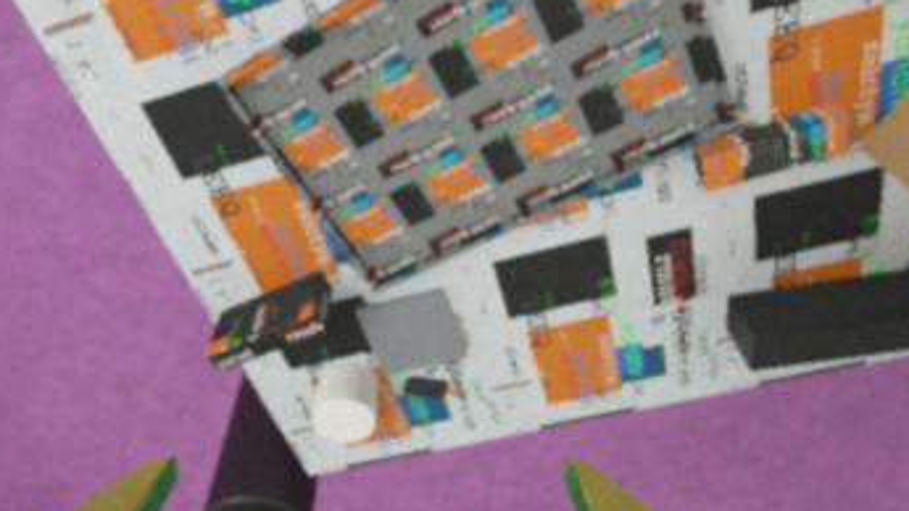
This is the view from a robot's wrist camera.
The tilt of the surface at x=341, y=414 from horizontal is 2 deg.
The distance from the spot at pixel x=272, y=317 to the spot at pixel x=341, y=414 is 8.7 cm.
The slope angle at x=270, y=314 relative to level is 89 deg.
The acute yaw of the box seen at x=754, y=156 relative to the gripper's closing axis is 21 deg.
